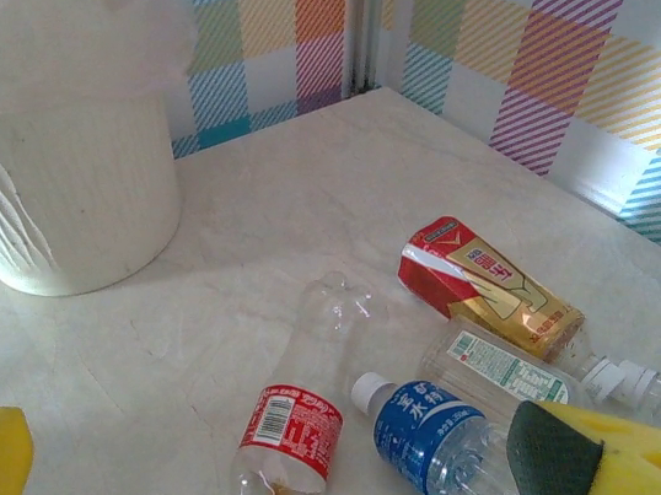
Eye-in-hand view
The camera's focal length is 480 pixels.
Which way, and how far, should the hand shift sideways to be centered on the bin at (47, 186)? 17.4 cm left, more or less.
Checking alignment with the red-and-gold pack at (489, 290): does the arm go left or right? right
what's the side-to-side gap from the fingers to the white-green label at (501, 370) Close to 16.2 cm right.
How much reach is still needed along the approach axis to get level with the white-green label at (501, 370)? About 19.1 cm.
